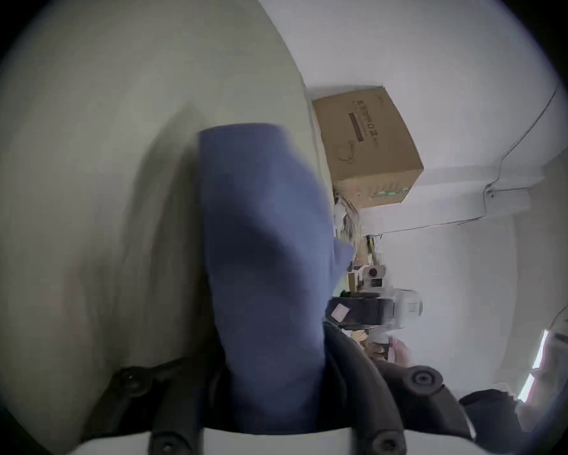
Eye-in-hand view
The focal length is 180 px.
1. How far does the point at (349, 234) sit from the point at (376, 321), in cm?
Around 65.3 cm, point to point.
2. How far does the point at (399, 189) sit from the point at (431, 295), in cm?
Around 287.4 cm, point to point.
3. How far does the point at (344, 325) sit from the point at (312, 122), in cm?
Around 53.9 cm, point to point.
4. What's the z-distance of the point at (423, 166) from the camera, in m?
The depth is 0.687 m.
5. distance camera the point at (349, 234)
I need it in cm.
It's 81.1 cm away.
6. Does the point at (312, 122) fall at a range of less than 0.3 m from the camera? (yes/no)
No.
